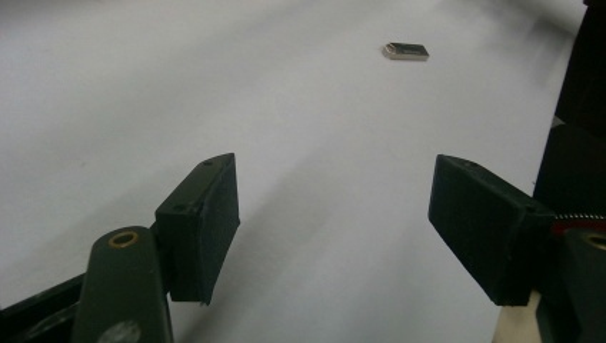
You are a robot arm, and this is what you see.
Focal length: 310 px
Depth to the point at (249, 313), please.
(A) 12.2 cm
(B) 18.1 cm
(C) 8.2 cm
(A)
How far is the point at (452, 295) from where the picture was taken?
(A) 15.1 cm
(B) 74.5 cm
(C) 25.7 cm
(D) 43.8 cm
(A)
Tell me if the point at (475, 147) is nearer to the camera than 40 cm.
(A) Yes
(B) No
(A)
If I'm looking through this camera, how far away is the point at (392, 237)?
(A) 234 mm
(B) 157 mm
(B)
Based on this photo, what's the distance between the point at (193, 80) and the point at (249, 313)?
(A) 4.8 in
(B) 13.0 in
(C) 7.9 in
(A)
